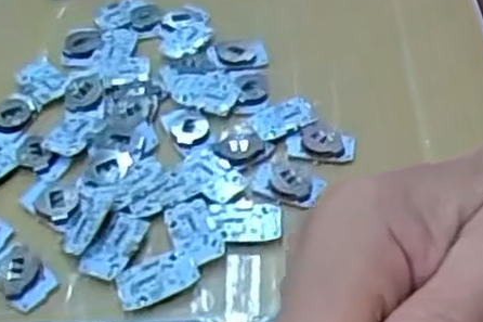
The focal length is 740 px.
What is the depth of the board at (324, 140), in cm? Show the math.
Edges: (286, 139), (355, 148)
Physical size ≈ 3.1 cm
Apparent size = √((355 - 286)² + (148 - 139)²) = 70 px
Distance = focal length × physical size / apparent size = 740 × 3.1 / 70 = 32.8 cm
